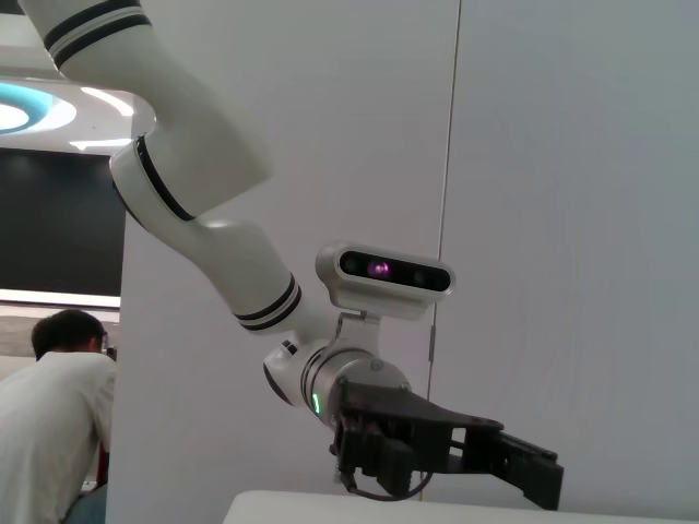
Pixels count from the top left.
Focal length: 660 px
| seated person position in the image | (55, 404) |
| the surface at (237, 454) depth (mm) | 771 |
